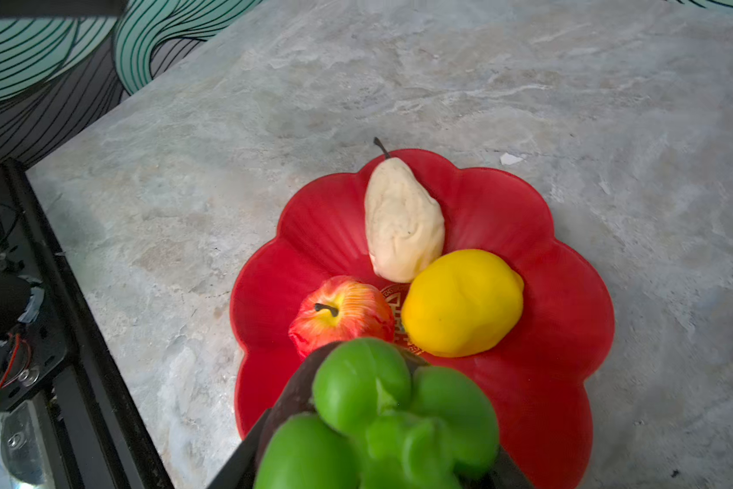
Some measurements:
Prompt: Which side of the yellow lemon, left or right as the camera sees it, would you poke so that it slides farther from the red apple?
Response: left

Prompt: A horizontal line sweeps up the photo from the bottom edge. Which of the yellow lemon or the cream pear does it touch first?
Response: the yellow lemon

